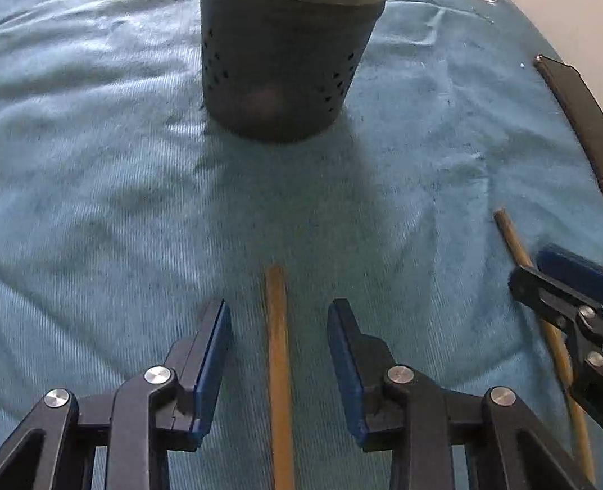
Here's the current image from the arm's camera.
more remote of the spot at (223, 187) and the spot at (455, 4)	the spot at (455, 4)
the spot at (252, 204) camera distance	14.7 cm
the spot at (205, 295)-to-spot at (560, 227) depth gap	4.9 cm
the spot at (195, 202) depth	14.3 cm
